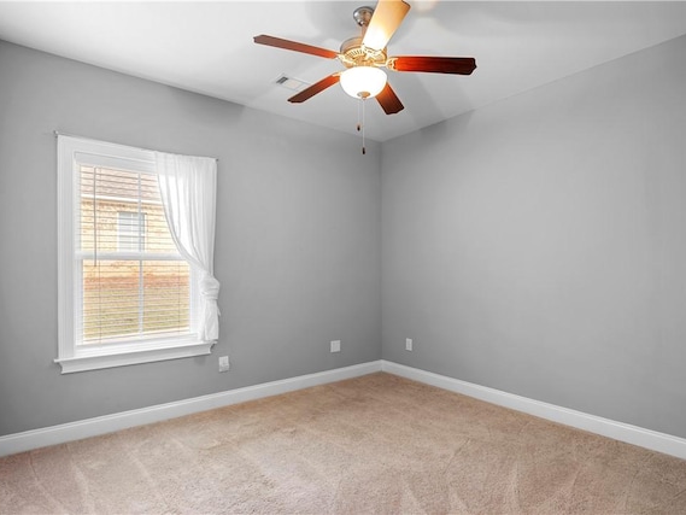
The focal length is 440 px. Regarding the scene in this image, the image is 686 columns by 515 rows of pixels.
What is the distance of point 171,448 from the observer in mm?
2935

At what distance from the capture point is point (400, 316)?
472cm

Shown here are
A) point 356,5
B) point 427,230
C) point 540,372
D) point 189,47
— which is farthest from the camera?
point 427,230

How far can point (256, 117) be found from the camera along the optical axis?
401 centimetres

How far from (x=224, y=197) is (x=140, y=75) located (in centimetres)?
110

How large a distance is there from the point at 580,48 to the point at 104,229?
140 inches

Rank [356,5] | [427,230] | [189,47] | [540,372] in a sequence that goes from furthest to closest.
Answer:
[427,230], [540,372], [189,47], [356,5]

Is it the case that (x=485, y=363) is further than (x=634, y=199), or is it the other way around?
(x=485, y=363)

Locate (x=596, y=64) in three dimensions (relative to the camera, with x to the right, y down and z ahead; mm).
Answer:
(1828, -1392, 3103)

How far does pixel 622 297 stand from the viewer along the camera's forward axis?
9.87 feet

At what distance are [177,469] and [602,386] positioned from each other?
9.58 ft

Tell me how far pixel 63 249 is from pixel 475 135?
3433 millimetres

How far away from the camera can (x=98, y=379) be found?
3176 millimetres

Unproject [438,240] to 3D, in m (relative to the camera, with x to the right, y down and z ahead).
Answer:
(0.95, -0.17, 4.31)

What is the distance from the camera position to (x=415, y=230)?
14.9 feet

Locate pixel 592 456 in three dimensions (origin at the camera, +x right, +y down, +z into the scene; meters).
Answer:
(1.59, 1.27, 2.75)

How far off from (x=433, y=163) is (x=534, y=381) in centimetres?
222

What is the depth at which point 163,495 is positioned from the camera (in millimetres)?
2358

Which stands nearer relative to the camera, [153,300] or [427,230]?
[153,300]

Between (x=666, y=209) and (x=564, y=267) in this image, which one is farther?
(x=564, y=267)

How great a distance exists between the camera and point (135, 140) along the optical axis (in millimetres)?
3359

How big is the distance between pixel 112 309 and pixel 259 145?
1863 millimetres

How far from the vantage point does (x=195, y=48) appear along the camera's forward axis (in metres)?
2.93
